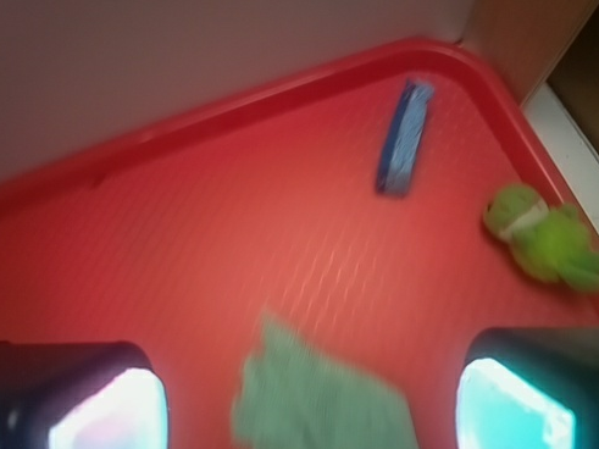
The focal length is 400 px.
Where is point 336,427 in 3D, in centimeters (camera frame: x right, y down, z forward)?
(2.0, 11.1, 21.7)

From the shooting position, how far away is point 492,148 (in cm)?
27.1

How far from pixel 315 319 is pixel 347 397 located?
0.047m

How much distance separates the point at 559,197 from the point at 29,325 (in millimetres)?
348

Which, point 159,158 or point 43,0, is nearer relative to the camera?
point 43,0

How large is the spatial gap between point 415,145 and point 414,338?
117 mm

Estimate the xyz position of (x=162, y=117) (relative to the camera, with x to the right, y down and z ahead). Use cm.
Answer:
(-9.7, -7.6, 28.2)

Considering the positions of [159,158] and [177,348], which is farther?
[159,158]

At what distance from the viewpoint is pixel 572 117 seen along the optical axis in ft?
0.910

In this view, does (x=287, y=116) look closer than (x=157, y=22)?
No

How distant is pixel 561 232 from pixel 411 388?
0.401 ft

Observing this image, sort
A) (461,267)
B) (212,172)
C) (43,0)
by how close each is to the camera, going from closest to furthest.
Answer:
(43,0)
(461,267)
(212,172)

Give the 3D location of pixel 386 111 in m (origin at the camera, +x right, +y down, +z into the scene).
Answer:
(0.062, -0.081, 0.287)

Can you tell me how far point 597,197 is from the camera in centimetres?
25.8

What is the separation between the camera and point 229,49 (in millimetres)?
249

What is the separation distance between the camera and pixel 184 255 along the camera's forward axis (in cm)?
26.3

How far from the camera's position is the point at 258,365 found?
23.5 centimetres

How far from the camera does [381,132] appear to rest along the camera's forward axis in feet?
0.923

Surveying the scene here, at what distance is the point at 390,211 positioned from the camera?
10.33 inches

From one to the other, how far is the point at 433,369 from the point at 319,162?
0.149 meters

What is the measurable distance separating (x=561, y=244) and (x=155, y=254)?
0.806ft

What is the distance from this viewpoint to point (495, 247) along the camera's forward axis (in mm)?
249

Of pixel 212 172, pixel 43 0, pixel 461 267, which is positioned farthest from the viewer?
pixel 212 172
